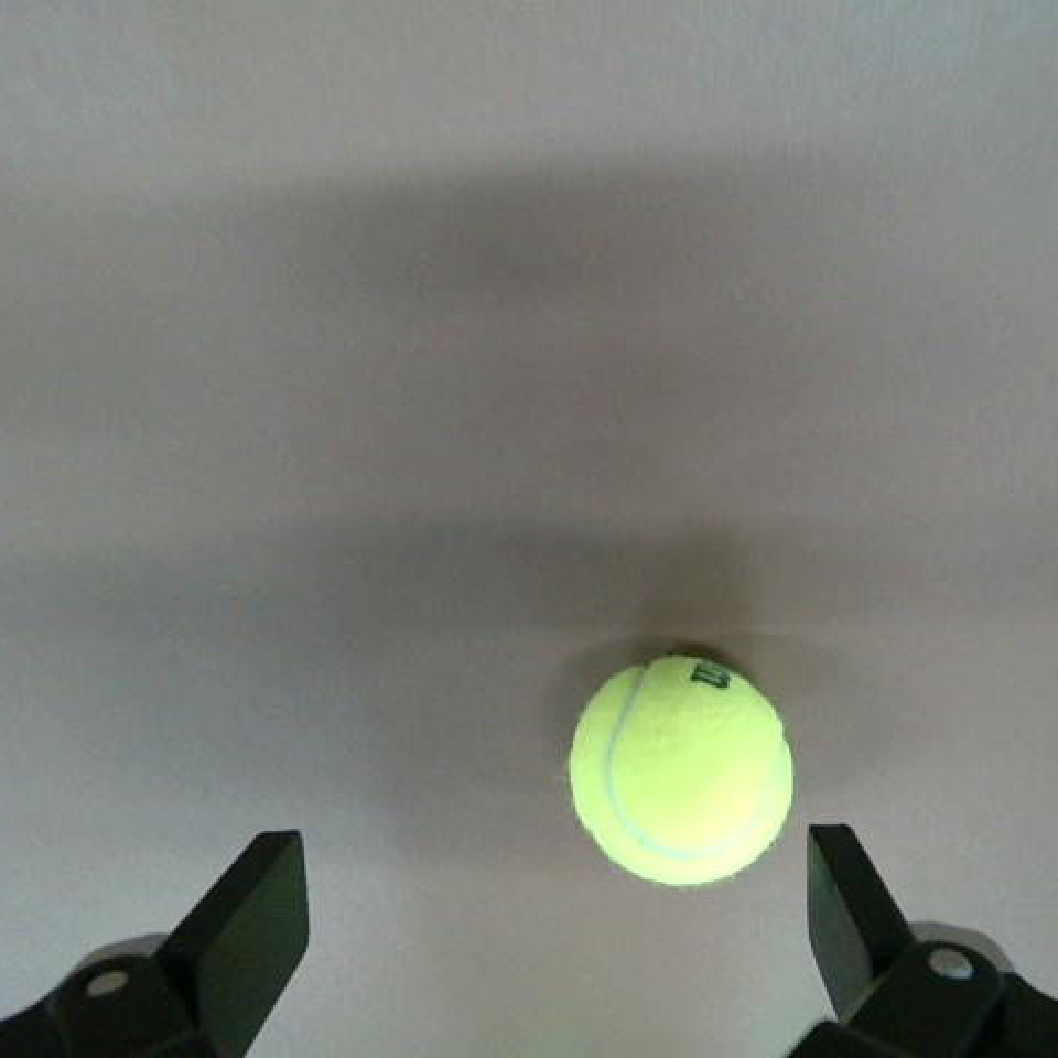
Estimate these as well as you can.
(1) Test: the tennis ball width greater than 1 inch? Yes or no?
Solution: Yes
